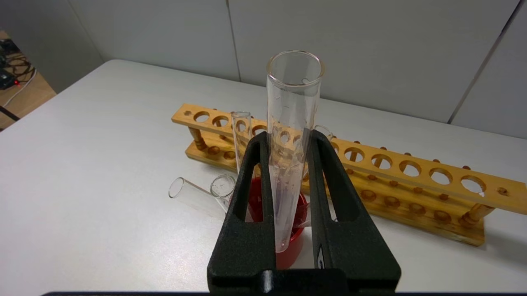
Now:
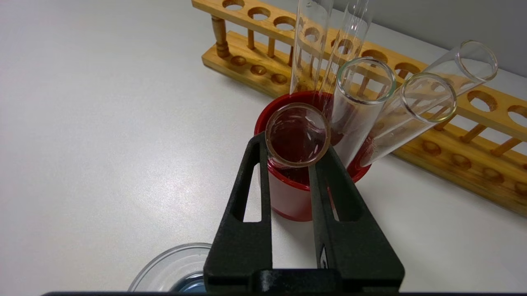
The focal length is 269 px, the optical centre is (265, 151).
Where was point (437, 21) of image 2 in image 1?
[362, 91]
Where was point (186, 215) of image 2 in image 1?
[186, 284]
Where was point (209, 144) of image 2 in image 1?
[198, 222]
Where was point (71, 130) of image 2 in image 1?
[89, 230]
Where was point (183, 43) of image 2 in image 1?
[170, 141]
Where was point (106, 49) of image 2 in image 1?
[110, 157]
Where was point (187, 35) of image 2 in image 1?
[172, 134]
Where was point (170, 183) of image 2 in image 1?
[171, 260]
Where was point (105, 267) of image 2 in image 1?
out of view
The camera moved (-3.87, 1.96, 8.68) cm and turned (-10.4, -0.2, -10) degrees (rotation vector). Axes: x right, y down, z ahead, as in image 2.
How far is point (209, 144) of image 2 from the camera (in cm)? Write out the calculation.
In image 1: (198, 222)
Lens distortion: small
Corrected for the turn = (198, 222) rotated by (10.4, 0.2, 10) degrees = (194, 160)
Shift in y = 160 - 144 = 16 px
Pixels from centre = 160 - 151 = 9 px
Depth = (focal length * move down - pixels from centre * move ahead) / shift = (269 * 1.96 - 9 * 8.68) / 16 = (527.24 - 78.12) / 16 = 449.12 / 16 = 28.1 cm
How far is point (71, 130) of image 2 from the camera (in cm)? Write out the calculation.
In image 1: (89, 230)
Lens distortion: small
Corrected for the turn = (89, 230) rotated by (10.4, 0.2, 10) degrees = (88, 149)
Shift in y = 149 - 130 = 19 px
Pixels from centre = 149 - 151 = -2 px
Depth = (focal length * move down - pixels from centre * move ahead) / shift = (269 * 1.96 - (-2) * 8.68) / 19 = (527.24 - (-17.36)) / 19 = 544.6 / 19 = 28.7 cm
